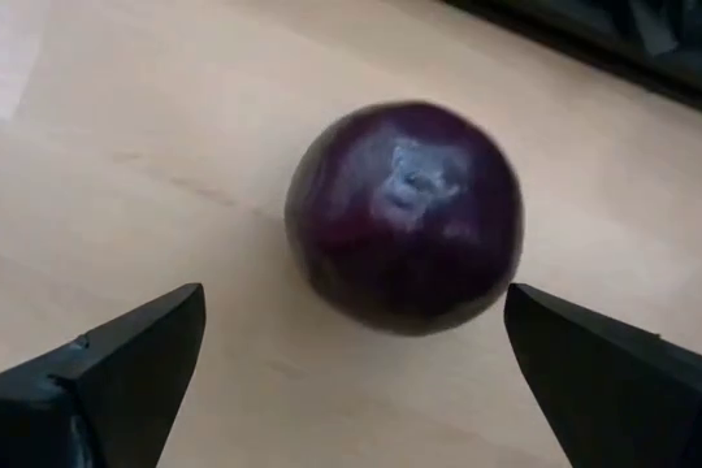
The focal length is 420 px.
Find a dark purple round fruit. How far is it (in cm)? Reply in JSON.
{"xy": [403, 212], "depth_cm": 10.1}
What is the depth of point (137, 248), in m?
0.152
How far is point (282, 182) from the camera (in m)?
0.153
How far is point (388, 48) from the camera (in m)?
0.154
